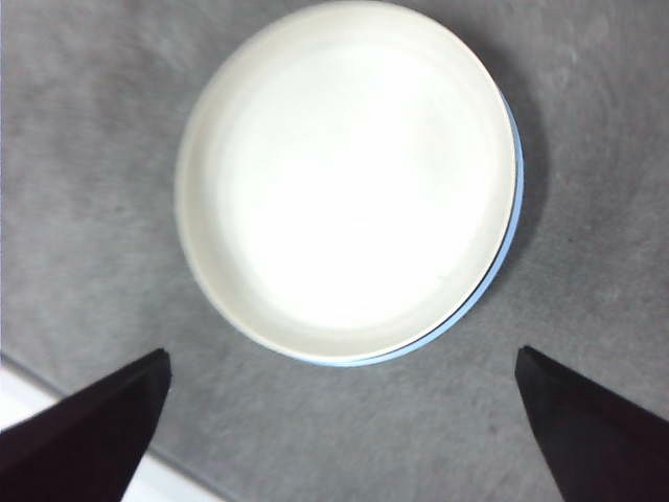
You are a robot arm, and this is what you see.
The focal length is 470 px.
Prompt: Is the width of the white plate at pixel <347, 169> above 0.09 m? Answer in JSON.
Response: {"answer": true}

